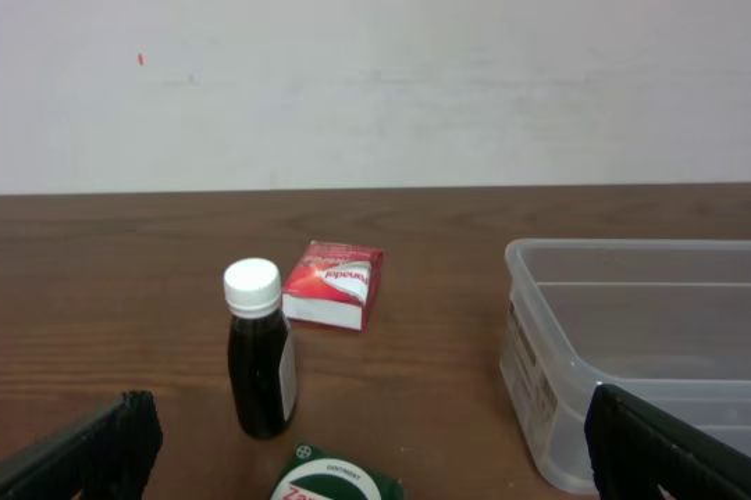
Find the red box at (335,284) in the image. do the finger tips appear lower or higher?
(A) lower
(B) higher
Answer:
(A)
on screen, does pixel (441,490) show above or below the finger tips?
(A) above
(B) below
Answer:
(B)
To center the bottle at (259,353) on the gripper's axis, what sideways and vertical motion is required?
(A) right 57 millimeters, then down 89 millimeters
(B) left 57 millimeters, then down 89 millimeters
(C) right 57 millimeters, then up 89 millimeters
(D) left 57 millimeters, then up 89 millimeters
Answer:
(B)
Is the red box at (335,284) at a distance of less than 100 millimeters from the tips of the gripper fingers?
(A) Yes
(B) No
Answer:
(B)
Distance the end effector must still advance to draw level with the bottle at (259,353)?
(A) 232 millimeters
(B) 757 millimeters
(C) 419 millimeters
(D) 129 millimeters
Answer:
(D)
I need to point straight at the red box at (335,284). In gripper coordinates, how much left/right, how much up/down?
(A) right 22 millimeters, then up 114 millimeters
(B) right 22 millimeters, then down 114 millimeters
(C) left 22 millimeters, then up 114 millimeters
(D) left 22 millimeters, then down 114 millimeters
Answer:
(D)
